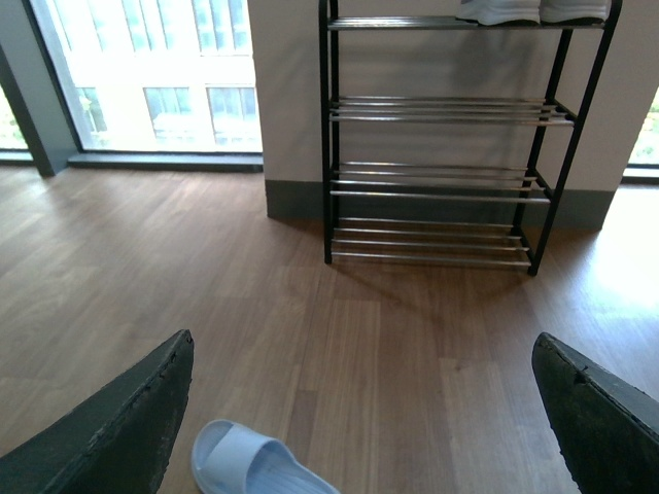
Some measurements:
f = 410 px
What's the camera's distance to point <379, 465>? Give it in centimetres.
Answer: 58.8
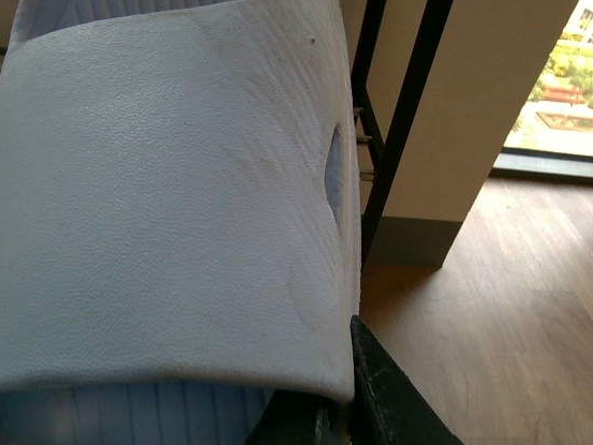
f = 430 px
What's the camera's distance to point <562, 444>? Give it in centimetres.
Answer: 55.0
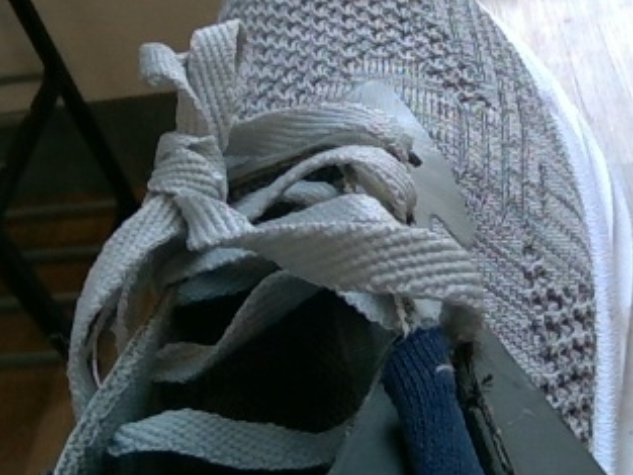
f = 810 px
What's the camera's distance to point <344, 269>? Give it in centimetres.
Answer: 9.0
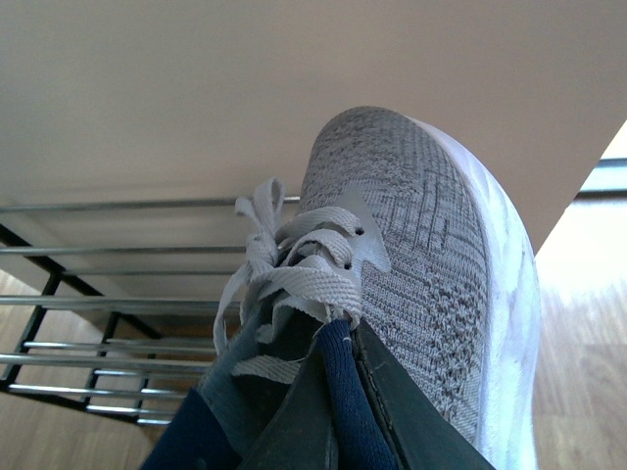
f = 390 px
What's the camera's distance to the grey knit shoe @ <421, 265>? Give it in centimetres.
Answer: 12.2
